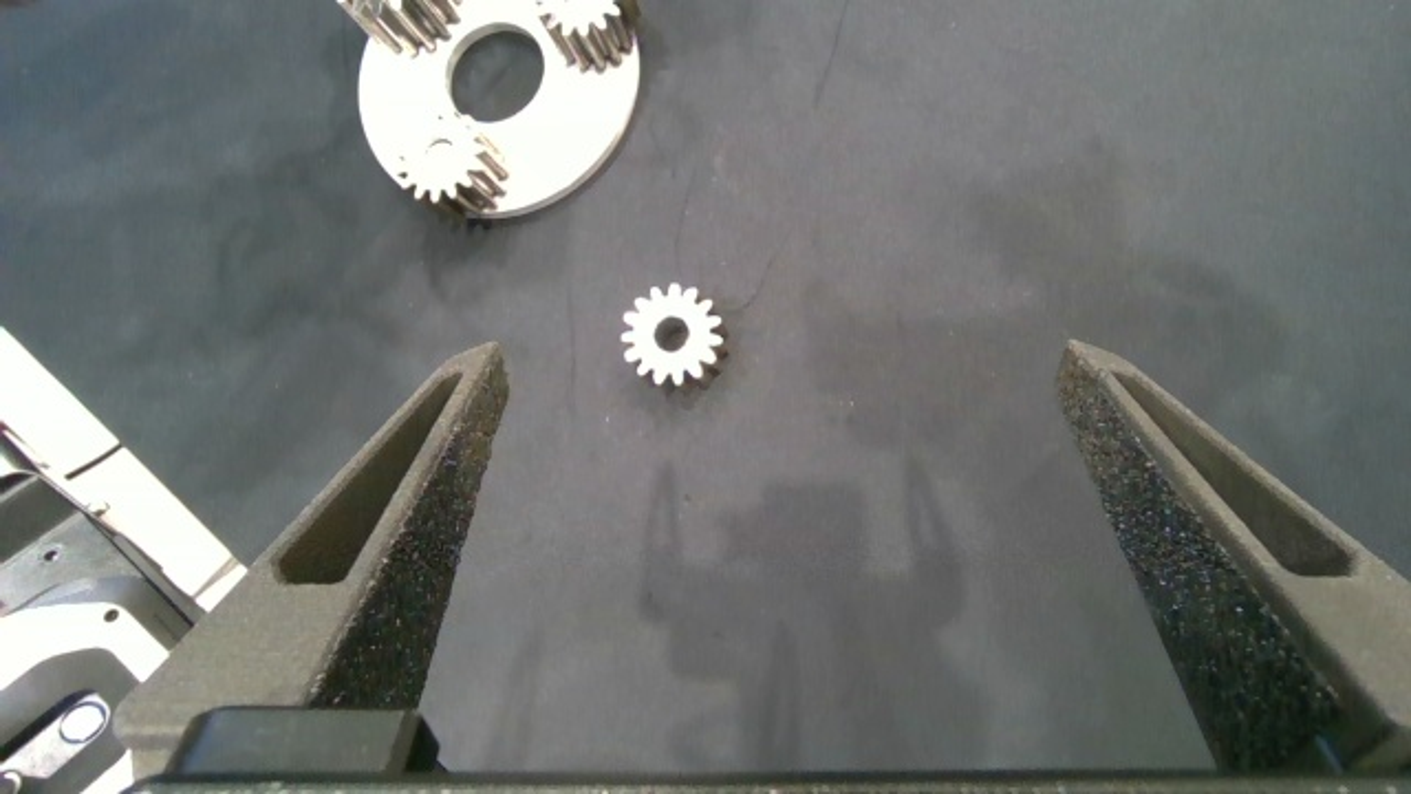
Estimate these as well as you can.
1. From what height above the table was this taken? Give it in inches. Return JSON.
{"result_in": 12.1}
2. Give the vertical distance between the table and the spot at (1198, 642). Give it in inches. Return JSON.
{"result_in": 8.2}
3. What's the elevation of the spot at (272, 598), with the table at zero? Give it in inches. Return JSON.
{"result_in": 9.3}
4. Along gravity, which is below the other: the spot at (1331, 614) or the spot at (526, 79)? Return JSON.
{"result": "spot at (526, 79)"}
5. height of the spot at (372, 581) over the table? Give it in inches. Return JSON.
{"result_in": 9.2}
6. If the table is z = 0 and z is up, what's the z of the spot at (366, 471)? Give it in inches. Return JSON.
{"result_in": 8.7}
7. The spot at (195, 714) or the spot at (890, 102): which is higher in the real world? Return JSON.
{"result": "spot at (195, 714)"}
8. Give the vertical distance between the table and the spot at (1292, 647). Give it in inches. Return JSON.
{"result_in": 8.9}
